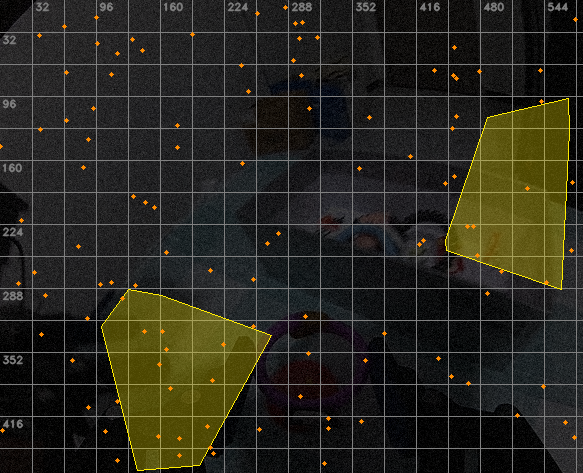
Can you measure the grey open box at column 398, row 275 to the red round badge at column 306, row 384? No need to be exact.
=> 8 cm
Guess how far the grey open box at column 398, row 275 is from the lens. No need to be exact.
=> 11 cm
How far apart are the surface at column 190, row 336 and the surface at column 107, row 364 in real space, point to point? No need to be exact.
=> 10 cm
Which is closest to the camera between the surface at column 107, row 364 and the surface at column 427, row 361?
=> The surface at column 107, row 364
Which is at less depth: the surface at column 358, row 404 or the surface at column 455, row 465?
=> The surface at column 455, row 465
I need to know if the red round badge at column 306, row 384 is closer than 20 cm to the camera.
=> Yes
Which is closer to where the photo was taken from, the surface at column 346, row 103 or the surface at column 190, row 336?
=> The surface at column 190, row 336
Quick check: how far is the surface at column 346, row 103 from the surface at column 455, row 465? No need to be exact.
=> 151 cm
